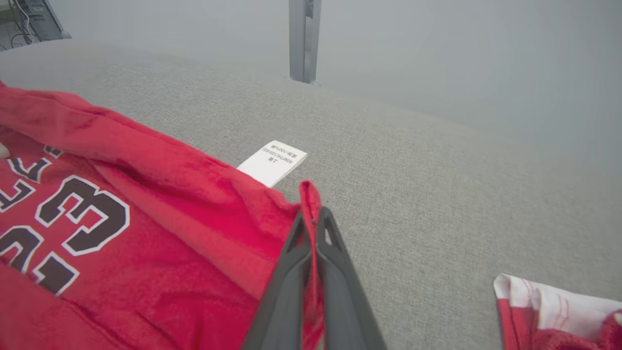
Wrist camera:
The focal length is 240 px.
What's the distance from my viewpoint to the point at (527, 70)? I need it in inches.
17.5 in
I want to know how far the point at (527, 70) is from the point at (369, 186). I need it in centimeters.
49.8 cm
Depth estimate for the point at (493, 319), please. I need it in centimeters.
14.1 cm
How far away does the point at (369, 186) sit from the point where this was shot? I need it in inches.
8.0 in
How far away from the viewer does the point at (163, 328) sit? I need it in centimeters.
11.9 cm
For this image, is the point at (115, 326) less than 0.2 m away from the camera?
yes
